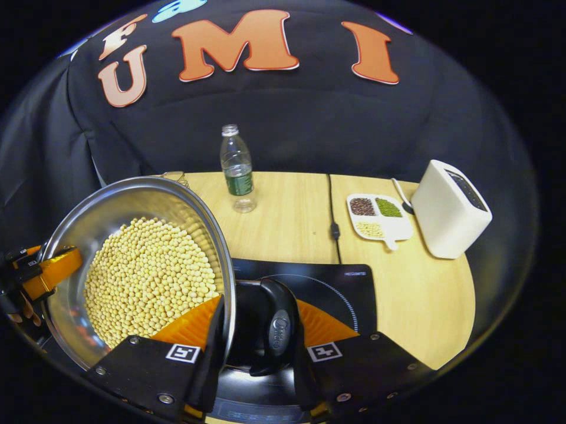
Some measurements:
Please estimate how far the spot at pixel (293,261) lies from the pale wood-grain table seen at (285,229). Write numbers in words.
Ninety-three millimetres.
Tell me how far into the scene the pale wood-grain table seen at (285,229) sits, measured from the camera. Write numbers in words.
Four hundred twenty millimetres.
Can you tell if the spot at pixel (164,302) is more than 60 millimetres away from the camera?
Yes.
